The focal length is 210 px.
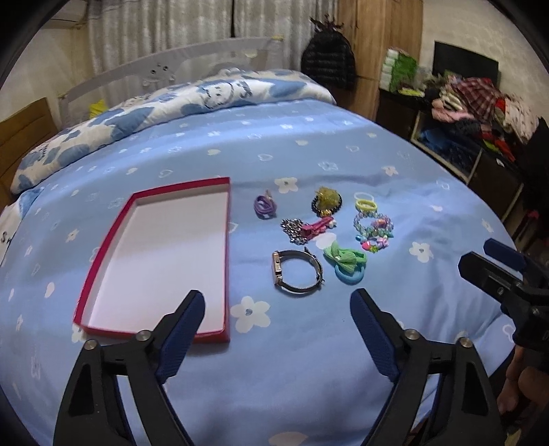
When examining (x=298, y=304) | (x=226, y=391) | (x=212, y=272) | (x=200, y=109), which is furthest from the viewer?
(x=200, y=109)

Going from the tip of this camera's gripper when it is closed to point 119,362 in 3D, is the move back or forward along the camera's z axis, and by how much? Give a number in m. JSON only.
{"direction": "back", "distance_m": 0.080}

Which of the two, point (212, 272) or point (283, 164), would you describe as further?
point (283, 164)

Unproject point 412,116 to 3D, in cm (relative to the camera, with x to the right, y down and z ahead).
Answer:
(109.7, -97.4, 126.3)

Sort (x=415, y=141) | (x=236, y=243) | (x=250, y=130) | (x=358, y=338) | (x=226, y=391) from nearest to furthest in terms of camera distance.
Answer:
(x=226, y=391) → (x=358, y=338) → (x=236, y=243) → (x=250, y=130) → (x=415, y=141)

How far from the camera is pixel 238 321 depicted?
0.20 m

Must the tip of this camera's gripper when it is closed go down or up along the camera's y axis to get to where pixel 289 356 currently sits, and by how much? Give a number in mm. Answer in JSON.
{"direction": "down", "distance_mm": 79}

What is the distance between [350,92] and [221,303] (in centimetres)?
238.4

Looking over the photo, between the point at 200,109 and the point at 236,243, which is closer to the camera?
the point at 236,243

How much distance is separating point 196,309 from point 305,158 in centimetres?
45.8

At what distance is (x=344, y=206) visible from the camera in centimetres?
34.9

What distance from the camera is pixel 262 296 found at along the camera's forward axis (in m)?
0.23

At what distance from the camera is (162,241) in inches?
11.51

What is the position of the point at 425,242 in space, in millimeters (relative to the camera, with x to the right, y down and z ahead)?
(226, 11, 266)

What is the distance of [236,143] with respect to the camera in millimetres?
551

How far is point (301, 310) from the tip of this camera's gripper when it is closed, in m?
0.10

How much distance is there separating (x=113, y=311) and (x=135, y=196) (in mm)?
249

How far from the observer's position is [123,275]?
244mm

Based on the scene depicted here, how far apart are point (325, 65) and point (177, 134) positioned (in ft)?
6.10

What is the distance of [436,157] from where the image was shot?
1.23m

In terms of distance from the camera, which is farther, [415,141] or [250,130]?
[415,141]

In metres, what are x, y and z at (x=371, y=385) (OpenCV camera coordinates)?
(0.087, 0.140, 0.147)

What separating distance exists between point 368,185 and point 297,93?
0.90 metres

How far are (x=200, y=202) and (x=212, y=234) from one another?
96 millimetres

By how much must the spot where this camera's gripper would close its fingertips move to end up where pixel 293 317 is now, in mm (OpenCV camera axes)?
(16, 50, 77)

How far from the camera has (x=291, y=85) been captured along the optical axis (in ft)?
3.15

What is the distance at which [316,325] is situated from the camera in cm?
20.0
